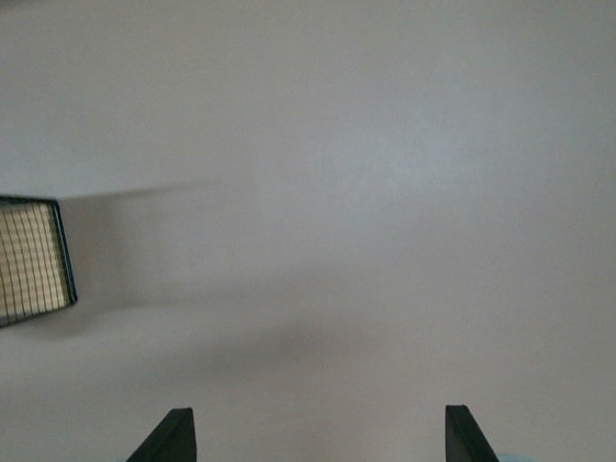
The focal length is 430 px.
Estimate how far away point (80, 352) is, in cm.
64.7
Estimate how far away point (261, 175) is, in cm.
61.6
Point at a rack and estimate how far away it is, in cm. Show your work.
Location: (33, 260)
Opposite edges: (36, 198), (36, 316)
Apparent size = 316 - 198 = 118 px
True size: about 17.1 cm
Depth = focal length * true size / apparent size = 430 * 17.1 / 118 = 62.3 cm
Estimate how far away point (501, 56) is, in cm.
59.6
